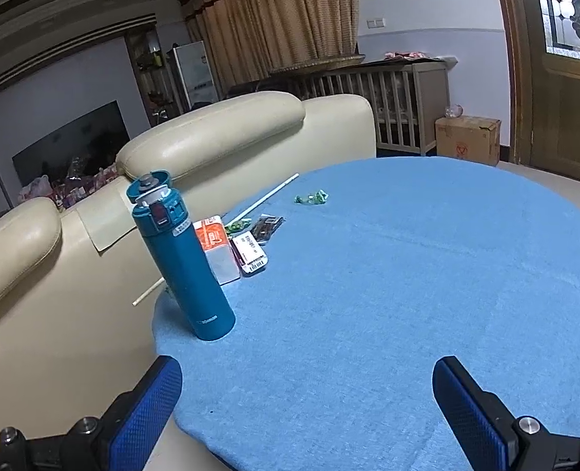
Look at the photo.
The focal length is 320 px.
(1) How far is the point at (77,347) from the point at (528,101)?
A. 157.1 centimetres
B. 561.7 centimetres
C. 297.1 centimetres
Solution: C
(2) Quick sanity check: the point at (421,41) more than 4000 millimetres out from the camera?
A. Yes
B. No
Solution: B
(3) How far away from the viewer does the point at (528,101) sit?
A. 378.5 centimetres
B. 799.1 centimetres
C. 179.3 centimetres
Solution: C
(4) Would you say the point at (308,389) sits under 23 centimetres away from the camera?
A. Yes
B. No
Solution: B
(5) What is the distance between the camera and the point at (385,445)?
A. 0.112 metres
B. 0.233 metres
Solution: B
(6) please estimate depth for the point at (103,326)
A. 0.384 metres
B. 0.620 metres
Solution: B
